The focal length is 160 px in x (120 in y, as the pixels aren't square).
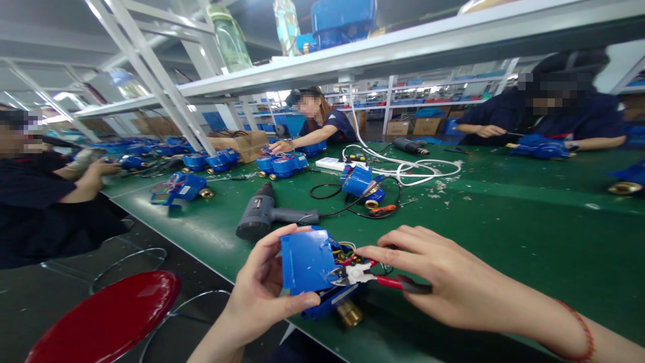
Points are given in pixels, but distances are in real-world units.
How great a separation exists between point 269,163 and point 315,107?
0.661m

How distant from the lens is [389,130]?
429.1cm

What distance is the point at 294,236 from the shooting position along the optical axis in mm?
179

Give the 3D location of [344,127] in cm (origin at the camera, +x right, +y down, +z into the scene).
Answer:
(11.9, -48.6, 104.8)

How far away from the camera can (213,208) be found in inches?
20.93

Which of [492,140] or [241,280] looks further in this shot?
[492,140]

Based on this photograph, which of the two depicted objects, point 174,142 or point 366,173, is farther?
point 174,142

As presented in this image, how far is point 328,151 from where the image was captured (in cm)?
105.9

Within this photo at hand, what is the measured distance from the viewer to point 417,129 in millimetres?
4138

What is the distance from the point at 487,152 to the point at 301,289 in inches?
44.50

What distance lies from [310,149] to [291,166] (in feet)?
1.036

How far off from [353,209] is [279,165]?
0.376 metres

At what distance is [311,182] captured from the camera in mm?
643

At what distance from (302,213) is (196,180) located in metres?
0.433

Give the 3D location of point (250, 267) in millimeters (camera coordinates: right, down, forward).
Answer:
(-73, 110, 157)

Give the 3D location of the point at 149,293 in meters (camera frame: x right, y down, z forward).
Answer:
(-0.576, 0.479, 0.525)

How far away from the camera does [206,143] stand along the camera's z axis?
0.818 metres

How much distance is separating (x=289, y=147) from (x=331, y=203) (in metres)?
0.450

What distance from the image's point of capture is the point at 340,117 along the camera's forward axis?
41.91 inches

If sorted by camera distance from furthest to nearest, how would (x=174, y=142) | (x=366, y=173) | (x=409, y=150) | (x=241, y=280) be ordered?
(x=174, y=142) > (x=409, y=150) > (x=366, y=173) > (x=241, y=280)

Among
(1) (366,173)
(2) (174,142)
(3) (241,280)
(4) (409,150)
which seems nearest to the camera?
(3) (241,280)

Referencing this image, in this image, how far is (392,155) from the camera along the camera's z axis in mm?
894

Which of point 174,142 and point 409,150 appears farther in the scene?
point 174,142
